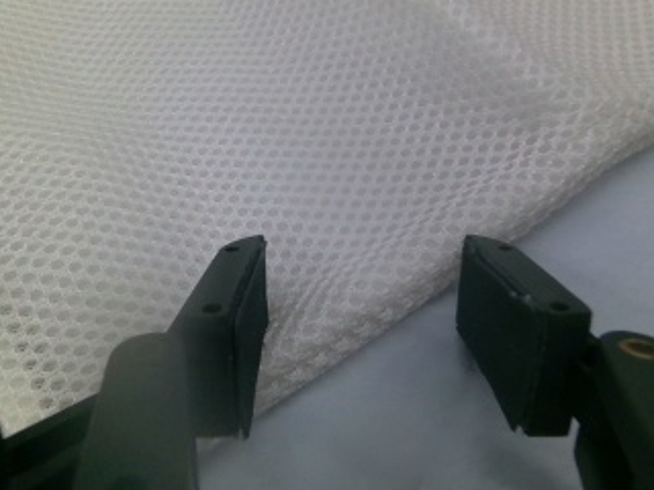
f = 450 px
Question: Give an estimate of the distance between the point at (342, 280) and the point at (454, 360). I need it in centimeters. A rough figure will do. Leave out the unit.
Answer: 3

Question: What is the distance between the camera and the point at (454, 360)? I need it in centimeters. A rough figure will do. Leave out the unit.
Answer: 11

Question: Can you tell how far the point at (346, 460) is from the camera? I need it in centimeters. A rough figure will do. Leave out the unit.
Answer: 12

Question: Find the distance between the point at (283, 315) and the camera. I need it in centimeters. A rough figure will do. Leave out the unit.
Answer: 10

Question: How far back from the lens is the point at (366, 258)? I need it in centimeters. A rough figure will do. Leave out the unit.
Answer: 10

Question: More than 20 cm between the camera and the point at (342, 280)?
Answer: No

